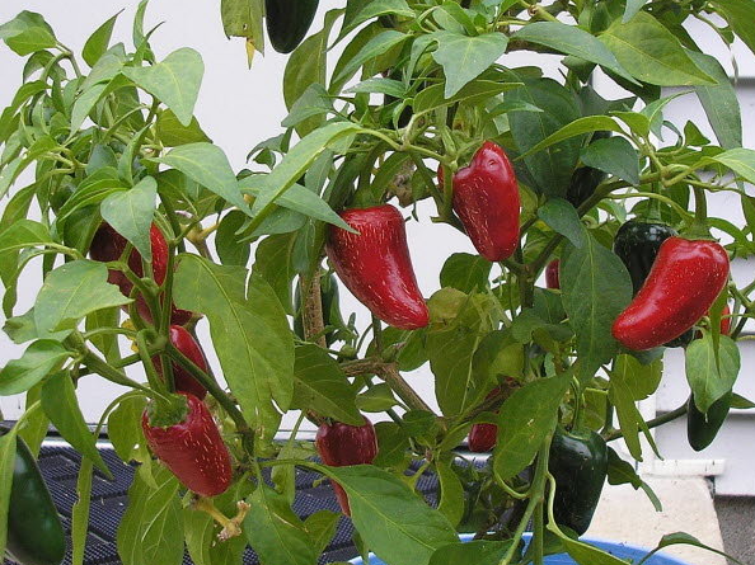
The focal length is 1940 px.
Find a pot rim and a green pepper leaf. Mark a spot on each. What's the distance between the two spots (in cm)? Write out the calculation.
Pot rim: pixel (618, 550), depth: about 122.9 cm
Green pepper leaf: pixel (243, 332), depth: about 90.5 cm
Offset in the image plane: about 25.7 cm
Depth offset = 122.9 - 90.5 = 32.4 cm
Straight-line distance = sqrt(offset in the image plane^2 + depth offset^2) = sqrt(25.7^2 + 32.4^2) = 41.4 cm
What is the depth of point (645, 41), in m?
0.906
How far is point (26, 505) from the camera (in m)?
0.926
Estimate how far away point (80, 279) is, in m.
0.846
